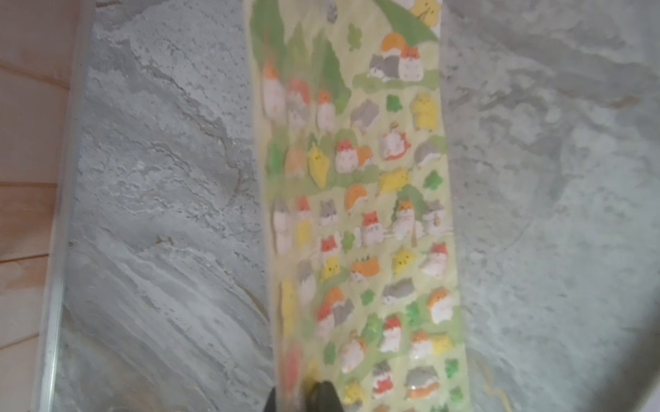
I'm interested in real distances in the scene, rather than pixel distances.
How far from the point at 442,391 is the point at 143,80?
190mm

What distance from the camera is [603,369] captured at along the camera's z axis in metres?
0.116

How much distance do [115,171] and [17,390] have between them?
0.210 metres

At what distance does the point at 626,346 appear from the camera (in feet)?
0.375

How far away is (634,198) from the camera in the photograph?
0.113 m

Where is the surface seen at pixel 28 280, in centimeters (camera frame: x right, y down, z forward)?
(-22.4, 5.2, 21.8)

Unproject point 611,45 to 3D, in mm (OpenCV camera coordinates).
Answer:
(89, -48, 113)

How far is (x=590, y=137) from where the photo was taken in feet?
0.378

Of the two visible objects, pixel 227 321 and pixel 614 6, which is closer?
pixel 614 6

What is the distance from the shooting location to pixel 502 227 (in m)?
0.122

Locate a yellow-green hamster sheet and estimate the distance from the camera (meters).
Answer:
[388,219], 0.123 meters

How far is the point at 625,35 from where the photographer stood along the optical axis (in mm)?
113

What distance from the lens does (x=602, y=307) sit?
0.379 ft

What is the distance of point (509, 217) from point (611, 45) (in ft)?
0.193

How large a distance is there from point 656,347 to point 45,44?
33.3 cm

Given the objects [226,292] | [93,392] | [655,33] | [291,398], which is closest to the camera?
[291,398]

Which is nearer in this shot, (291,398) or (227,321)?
(291,398)

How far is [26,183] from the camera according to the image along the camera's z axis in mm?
204
